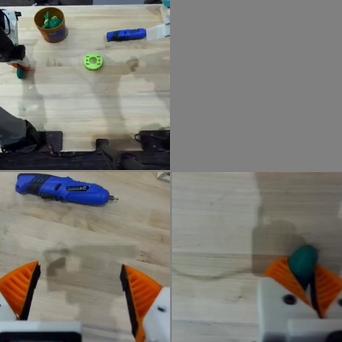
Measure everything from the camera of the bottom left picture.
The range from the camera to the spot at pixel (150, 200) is 44 cm.
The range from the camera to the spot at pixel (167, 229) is 45 cm.
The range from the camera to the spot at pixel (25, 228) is 40 cm.
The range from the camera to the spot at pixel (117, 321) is 43 cm.
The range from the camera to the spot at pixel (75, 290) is 41 cm.
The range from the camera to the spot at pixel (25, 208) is 40 cm.
